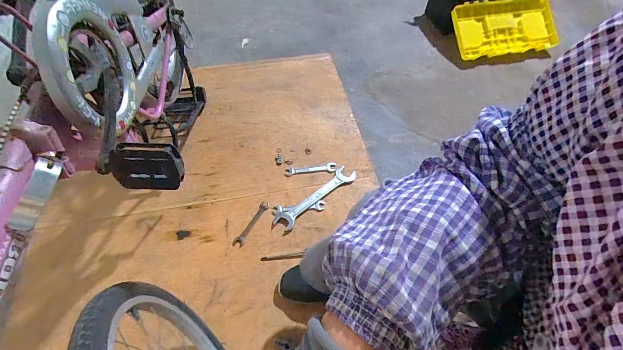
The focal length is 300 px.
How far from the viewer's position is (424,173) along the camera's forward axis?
0.333 metres

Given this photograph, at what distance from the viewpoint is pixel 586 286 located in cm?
14.9

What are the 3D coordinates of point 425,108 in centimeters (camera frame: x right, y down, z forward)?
(43.8, -25.5, 113.1)

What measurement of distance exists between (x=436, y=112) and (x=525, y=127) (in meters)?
0.942

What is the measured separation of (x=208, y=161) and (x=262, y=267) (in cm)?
38.0

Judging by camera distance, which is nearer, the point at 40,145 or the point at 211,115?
the point at 40,145

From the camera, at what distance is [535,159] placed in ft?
0.780

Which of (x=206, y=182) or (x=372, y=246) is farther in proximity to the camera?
(x=206, y=182)

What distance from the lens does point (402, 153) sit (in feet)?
3.250

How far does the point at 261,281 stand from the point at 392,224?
0.584 meters

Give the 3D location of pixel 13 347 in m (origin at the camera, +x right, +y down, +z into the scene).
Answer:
(-0.690, 0.401, 0.684)

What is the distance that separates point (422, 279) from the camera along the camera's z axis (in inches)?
8.48

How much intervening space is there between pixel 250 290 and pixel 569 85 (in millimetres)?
718

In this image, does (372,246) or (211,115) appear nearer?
(372,246)

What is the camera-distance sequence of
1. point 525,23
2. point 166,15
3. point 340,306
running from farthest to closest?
point 525,23
point 166,15
point 340,306

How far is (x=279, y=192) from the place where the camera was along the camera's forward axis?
875 millimetres

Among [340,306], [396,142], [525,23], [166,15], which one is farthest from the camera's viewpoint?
[525,23]

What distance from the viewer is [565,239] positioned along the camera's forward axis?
175 millimetres

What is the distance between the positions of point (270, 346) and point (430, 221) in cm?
59.1

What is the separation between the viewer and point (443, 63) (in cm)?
123.2

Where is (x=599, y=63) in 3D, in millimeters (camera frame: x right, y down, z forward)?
(196, -76, 201)

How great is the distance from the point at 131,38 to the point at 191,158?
40.2 cm

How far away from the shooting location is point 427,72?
1.216 metres
